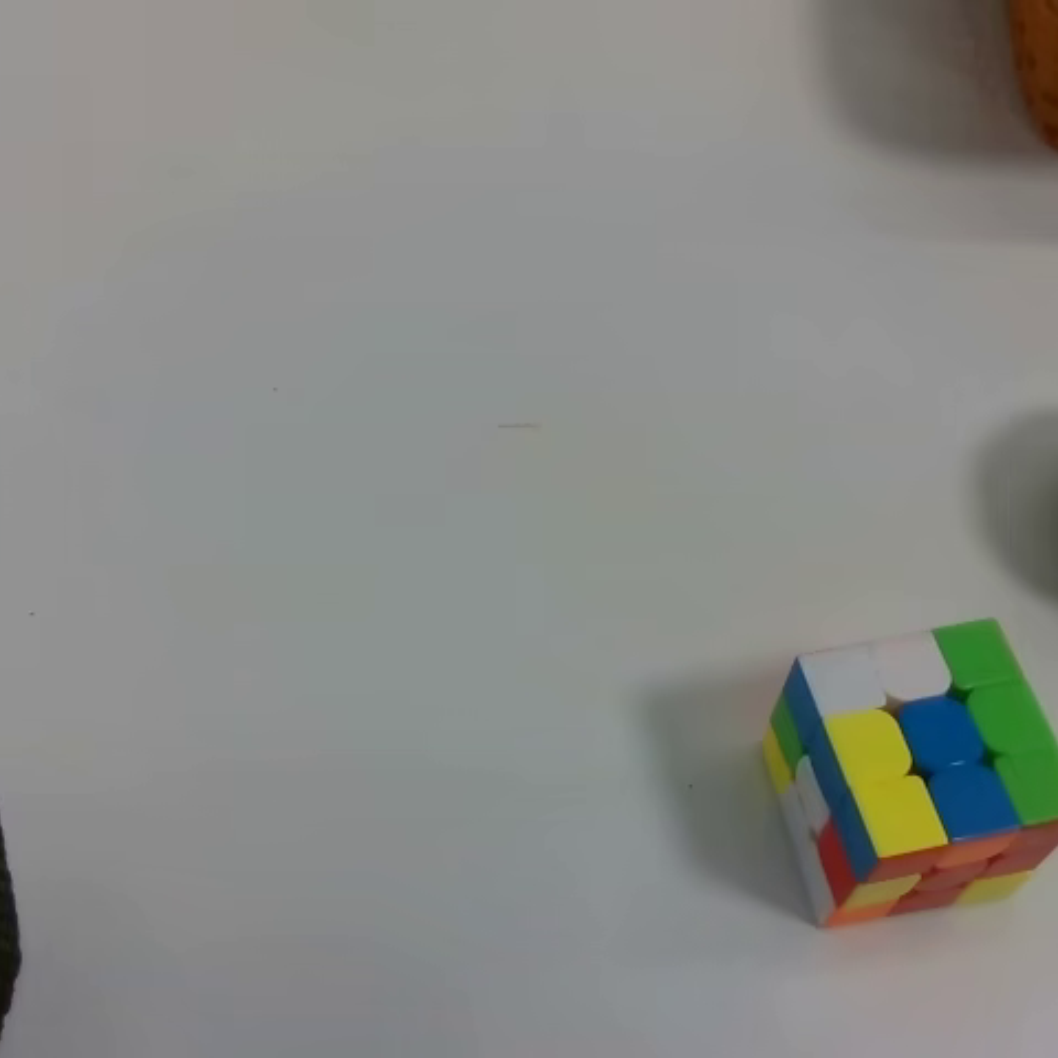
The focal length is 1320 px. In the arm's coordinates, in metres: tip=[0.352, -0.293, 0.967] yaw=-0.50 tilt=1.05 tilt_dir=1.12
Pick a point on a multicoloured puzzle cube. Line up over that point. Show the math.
Multicoloured puzzle cube: pixel (924, 772)
Where the gripper would land: below the image
Gap right in the image ~ 0.065 m
Gap up in the image ~ 0.077 m
Image right, in the arm's axes = (cos(yaw), sin(yaw)) = (cos(-0.50), sin(-0.50)) = (0.878, -0.479)
Image up, in the arm's axes = (-sin(yaw), cos(yaw)) = (0.479, 0.878)
Move = gap right * image right + gap up * image up = 0.065 * (0.878, -0.479) + 0.077 * (0.479, 0.878) = (0.094, 0.036) m
Goal = tip + move = (0.352, -0.293) + (0.094, 0.036) = (0.446, -0.257) m
Length of the move = sqrt(0.094**2 + 0.036**2) = 0.101 m
Lined up before the move (within 0.02 m)? 0.101 >= 0.02, so no
